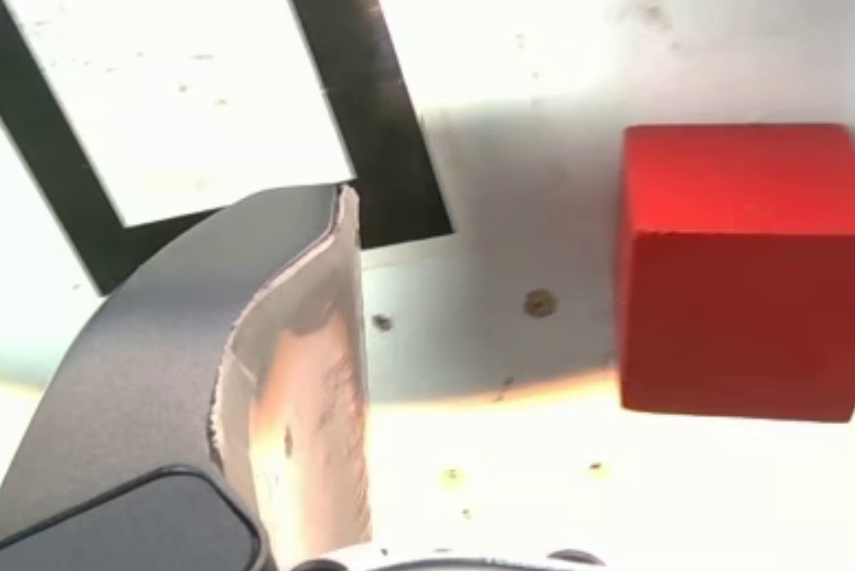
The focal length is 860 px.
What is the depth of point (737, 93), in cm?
16.0
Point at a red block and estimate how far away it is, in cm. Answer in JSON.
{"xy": [759, 230], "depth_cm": 13.3}
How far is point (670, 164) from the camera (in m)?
0.154
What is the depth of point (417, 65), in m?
0.171
